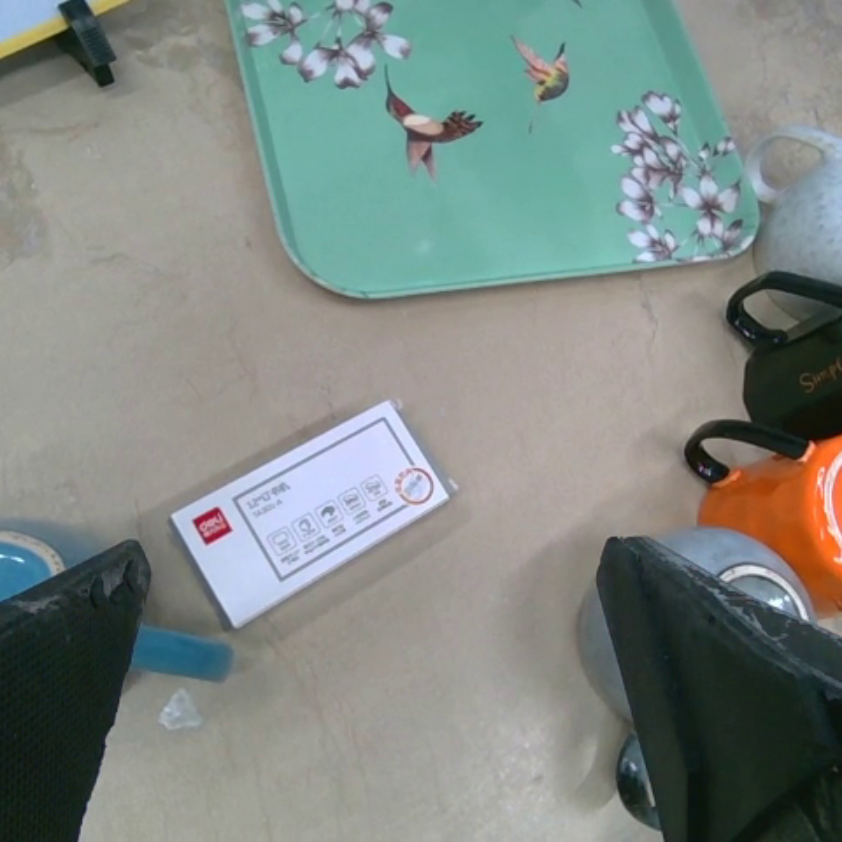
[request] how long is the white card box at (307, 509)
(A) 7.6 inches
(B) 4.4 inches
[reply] (B) 4.4 inches
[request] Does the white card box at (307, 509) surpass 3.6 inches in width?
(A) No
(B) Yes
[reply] (A) No
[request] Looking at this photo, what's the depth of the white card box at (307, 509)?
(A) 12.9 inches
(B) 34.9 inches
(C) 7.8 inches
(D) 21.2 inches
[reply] (A) 12.9 inches
